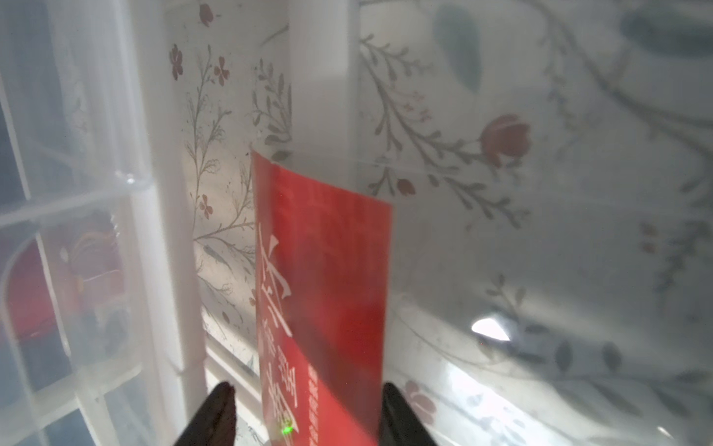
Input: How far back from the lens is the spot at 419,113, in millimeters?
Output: 102 mm
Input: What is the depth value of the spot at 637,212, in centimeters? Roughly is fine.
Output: 8 cm
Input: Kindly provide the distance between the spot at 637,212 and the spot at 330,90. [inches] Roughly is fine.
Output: 3 in
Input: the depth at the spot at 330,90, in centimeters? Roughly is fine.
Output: 12 cm
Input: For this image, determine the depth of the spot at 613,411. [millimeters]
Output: 94 mm
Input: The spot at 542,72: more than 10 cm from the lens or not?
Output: no
